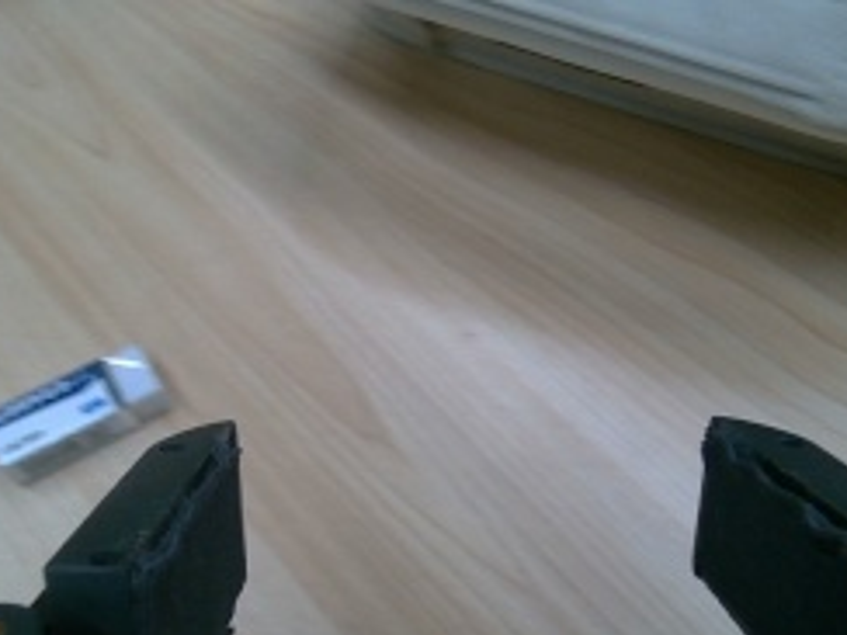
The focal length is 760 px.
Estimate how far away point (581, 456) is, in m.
0.190
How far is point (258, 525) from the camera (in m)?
0.183
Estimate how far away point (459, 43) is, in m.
0.257
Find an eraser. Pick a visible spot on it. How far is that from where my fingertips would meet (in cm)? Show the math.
Where the fingertips would meet: pixel (464, 460), depth ≈ 11.2 cm
Eraser: pixel (81, 407), depth ≈ 18.9 cm
Forward = object depth - fingertip depth = 18.9 - 11.2 = 7.7 cm
Right of the fingertips ≈ -9.0 cm
Down from the fingertips ≈ -0.9 cm
Straight-line distance = √(forward² + right² + down²) = √(7.7² + (-9.0)² + (-0.9)²) = 11.9 cm
